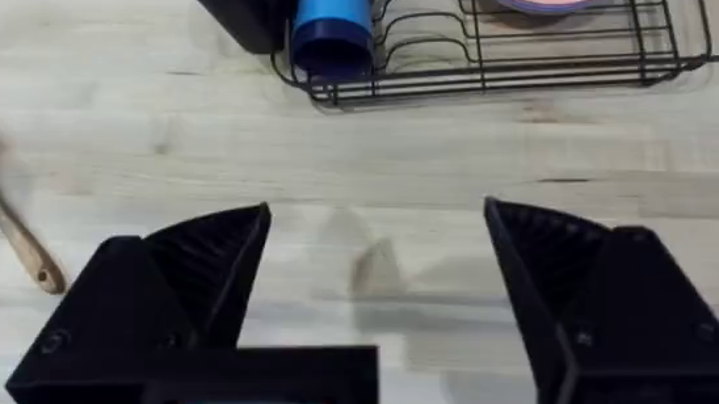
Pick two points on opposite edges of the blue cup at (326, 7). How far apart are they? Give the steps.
Real size ≈ 6.4 cm
Edge pixels: (298, 7), (369, 7)
Size in the image = 369 - 298 = 71 px
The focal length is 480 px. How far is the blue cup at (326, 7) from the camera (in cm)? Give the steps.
Distance from the camera = focal length · real size / size in the image = 480 · 6.4 / 71 = 43.3 cm
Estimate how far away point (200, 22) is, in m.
0.525
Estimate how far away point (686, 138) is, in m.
0.469
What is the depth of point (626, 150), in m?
0.469
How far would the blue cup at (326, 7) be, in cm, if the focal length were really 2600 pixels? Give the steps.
Distance from the camera = focal length · real size / size in the image = 2600 · 6.4 / 71 = 234.4 cm
